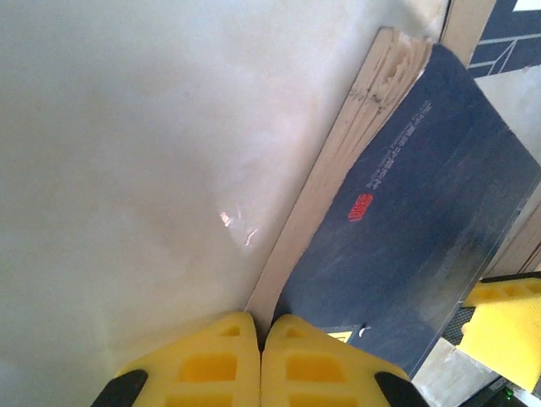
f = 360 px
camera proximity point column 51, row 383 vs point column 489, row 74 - point column 51, row 383
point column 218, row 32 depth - 5.4cm
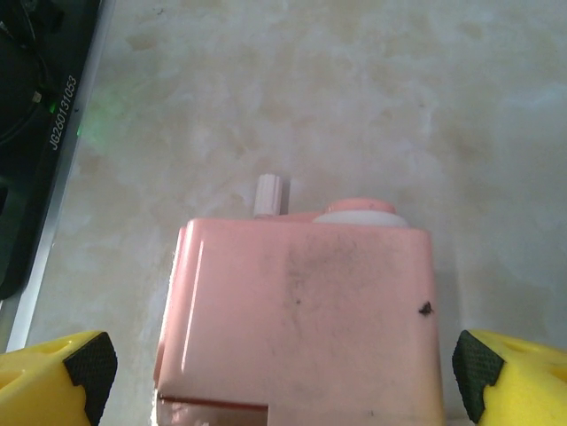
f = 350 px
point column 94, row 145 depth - 18.1cm
